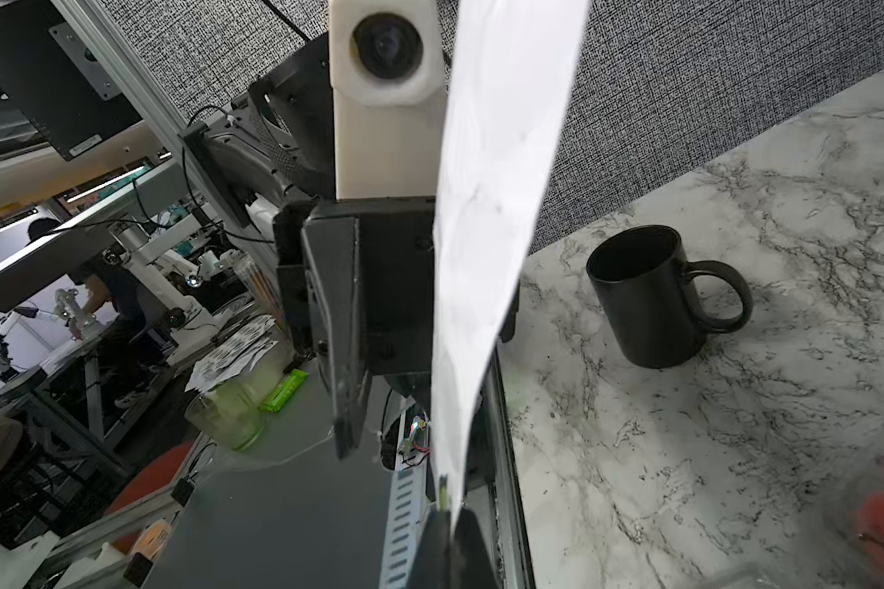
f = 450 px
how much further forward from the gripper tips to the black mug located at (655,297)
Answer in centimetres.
28.6 centimetres
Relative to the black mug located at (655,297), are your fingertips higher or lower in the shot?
lower
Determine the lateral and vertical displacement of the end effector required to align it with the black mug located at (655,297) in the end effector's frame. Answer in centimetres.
right by 17.3 centimetres, down by 9.8 centimetres
